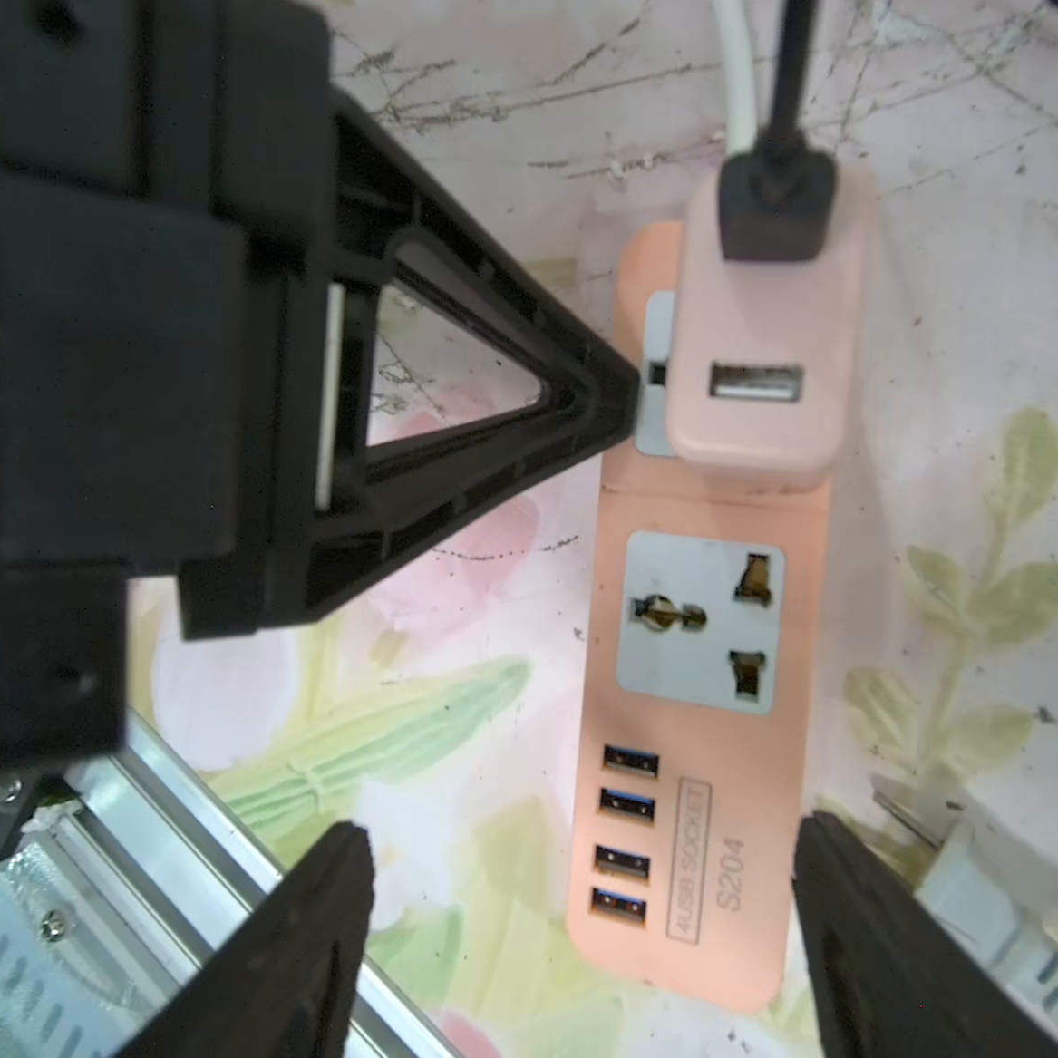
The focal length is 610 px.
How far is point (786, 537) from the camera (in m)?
0.128
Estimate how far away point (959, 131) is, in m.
0.145
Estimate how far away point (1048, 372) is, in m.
0.141
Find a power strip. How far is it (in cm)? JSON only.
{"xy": [694, 818], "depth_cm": 13.5}
